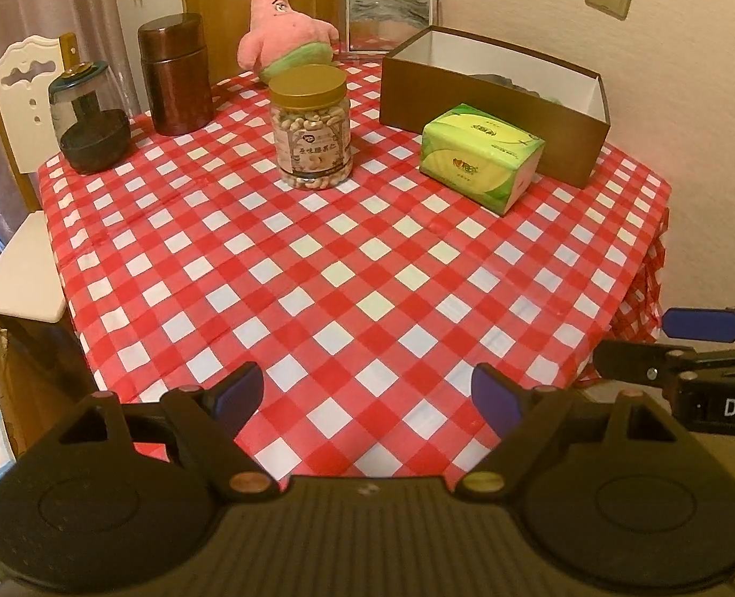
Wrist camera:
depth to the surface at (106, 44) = 99 cm
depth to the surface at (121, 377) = 32 cm
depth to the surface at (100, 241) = 42 cm
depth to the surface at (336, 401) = 33 cm
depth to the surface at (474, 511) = 5 cm
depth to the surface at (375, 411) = 32 cm
